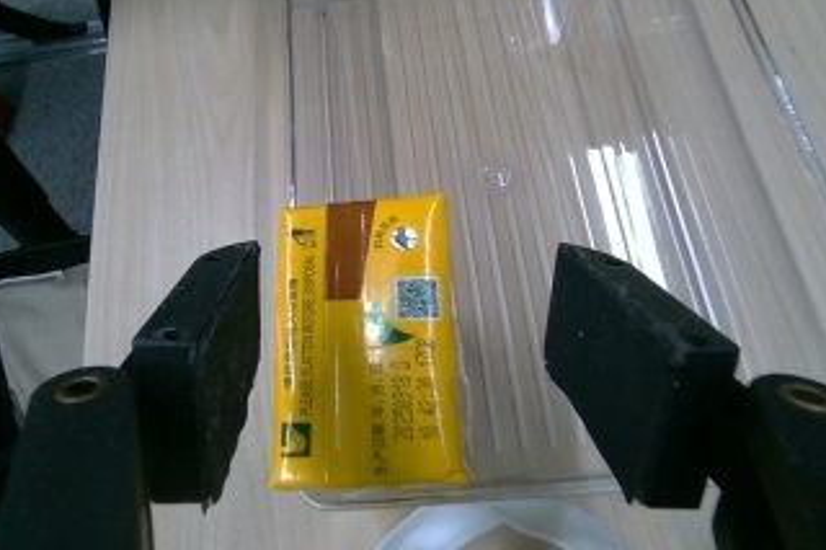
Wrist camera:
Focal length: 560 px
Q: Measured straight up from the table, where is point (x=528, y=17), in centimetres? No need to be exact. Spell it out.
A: Zero centimetres
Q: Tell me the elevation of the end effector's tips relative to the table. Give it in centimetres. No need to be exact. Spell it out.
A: Twelve centimetres
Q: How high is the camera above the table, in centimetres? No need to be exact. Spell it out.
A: Twenty-three centimetres
